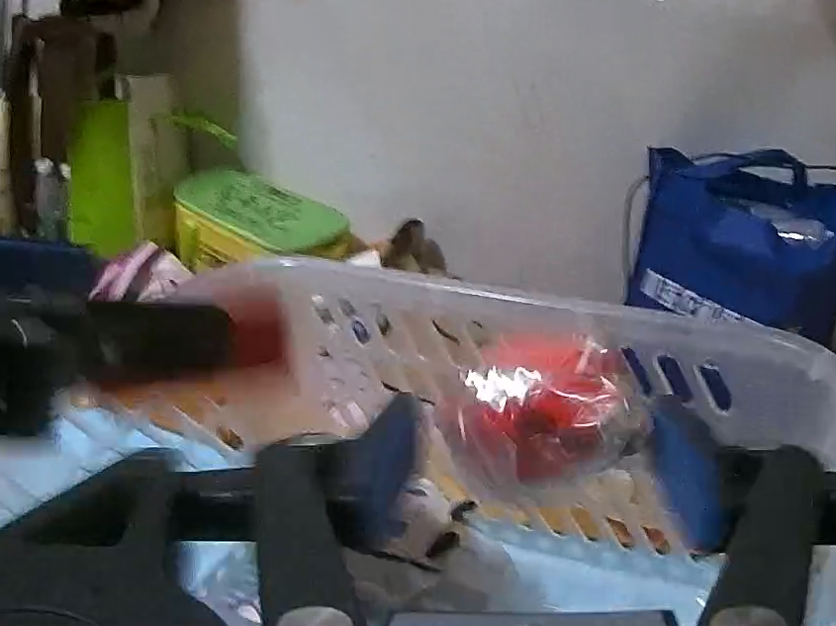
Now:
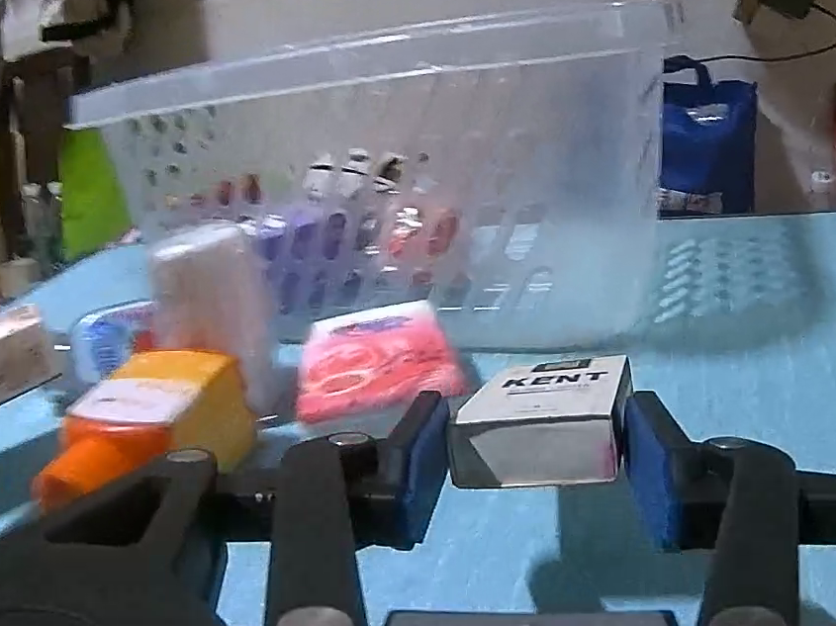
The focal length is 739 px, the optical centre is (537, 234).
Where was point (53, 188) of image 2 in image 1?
[63, 170]
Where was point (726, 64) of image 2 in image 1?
[829, 173]
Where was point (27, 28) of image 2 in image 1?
out of view
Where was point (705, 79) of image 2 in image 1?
[801, 179]
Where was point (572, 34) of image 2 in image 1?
out of view
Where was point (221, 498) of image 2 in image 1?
on the gripper
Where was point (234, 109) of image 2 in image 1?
out of view
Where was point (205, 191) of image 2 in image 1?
out of view
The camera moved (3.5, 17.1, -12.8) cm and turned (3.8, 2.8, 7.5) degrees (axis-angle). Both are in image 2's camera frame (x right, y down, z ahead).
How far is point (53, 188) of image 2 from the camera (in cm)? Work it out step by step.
Same point in image 1: (63, 170)
Lens distortion: too large to triangulate
Depth by eye ≈ 125.1 cm
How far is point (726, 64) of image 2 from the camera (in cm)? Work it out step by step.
Same point in image 1: (829, 173)
Lens distortion: too large to triangulate
Depth by eye ≈ 100.1 cm
